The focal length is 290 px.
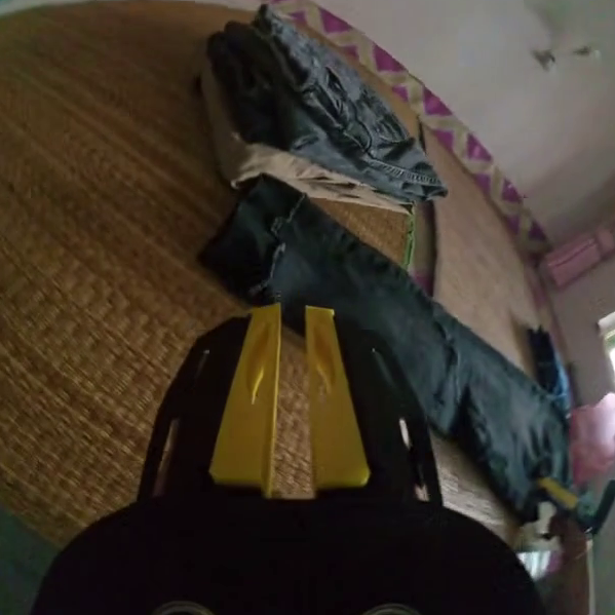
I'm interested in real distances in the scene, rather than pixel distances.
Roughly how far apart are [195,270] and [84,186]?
157 millimetres

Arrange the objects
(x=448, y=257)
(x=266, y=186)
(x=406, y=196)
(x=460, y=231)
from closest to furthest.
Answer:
(x=266, y=186)
(x=406, y=196)
(x=448, y=257)
(x=460, y=231)

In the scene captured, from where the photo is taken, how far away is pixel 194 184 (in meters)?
0.322

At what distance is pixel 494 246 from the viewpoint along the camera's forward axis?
1233 mm

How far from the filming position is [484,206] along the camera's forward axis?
1.597 metres

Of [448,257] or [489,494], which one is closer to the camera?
[489,494]

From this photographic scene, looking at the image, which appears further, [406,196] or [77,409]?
[406,196]

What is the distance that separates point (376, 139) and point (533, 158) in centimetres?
231.3

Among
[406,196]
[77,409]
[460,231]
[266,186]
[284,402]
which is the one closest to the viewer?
[77,409]

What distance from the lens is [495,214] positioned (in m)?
1.817

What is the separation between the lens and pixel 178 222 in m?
0.287

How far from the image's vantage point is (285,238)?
1.111 ft

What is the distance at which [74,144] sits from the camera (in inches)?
9.63

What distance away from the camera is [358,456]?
6.6 cm

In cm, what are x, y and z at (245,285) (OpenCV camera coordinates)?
(-6.2, -2.2, 29.0)

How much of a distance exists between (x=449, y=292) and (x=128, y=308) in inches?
24.73

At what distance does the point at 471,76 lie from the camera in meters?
1.489

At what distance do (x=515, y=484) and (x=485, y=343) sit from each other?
33.7 centimetres

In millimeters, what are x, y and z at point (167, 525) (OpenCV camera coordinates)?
(-28, 44, 45)

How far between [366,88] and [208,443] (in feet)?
2.439

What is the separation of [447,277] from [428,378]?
0.330 m

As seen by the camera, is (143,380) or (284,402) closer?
(143,380)

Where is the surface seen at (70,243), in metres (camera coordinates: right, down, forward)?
(-0.215, -0.058, 0.209)
